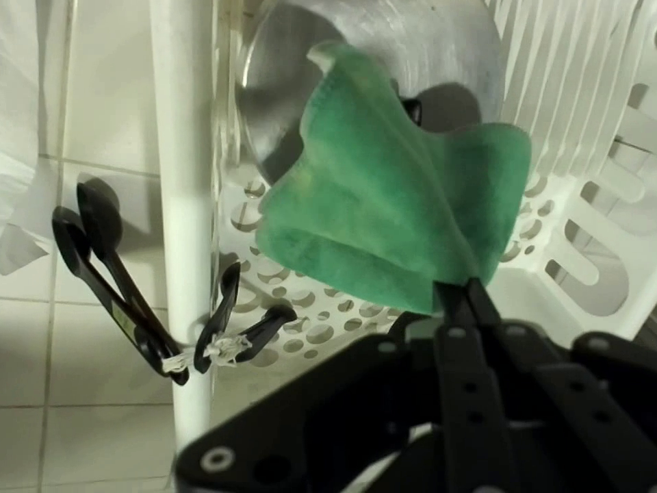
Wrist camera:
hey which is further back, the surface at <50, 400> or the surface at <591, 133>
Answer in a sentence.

For the surface at <50, 400> versus the surface at <591, 133>, the deeper object is the surface at <50, 400>.

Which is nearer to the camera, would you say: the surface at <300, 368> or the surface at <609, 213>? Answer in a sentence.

Looking at the surface at <300, 368> and the surface at <609, 213>, the camera sits closer to the surface at <609, 213>.

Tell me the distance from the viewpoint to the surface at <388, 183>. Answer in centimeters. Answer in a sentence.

The surface at <388, 183> sits 16.2cm from the camera.

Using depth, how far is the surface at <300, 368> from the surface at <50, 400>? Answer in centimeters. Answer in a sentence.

The surface at <300, 368> and the surface at <50, 400> are 20.3cm apart.

